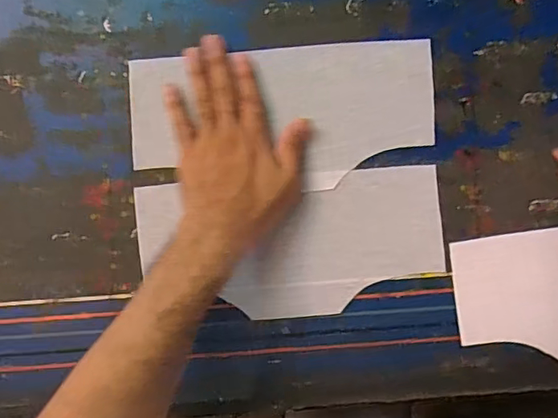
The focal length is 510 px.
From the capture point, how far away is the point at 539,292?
488 millimetres

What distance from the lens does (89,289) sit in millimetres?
484

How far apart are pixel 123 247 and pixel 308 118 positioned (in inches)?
8.38

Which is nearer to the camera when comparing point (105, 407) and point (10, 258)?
point (105, 407)

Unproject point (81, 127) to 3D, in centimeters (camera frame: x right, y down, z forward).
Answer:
(-18.7, -7.7, 48.1)

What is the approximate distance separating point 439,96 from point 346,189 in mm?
124

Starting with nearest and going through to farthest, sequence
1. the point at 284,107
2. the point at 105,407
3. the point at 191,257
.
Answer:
the point at 105,407, the point at 191,257, the point at 284,107

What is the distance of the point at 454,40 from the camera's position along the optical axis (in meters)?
0.478

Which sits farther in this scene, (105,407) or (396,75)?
(396,75)

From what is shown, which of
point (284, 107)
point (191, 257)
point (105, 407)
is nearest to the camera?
point (105, 407)

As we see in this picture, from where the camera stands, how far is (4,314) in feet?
1.610

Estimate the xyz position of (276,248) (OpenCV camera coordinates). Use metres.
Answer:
(-0.002, 0.037, 0.482)

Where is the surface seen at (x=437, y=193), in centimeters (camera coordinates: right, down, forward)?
(15.0, -1.4, 48.1)

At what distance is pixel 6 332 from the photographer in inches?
19.28

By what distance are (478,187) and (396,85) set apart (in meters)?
0.124

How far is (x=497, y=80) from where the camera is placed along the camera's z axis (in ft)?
1.572

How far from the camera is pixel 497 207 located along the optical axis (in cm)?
48.4

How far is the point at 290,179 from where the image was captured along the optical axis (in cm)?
46.5

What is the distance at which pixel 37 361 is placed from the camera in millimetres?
489

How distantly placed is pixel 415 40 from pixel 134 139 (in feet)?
0.919

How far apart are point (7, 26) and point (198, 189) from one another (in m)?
0.249

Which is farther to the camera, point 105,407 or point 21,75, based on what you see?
point 21,75

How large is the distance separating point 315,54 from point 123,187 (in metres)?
0.221
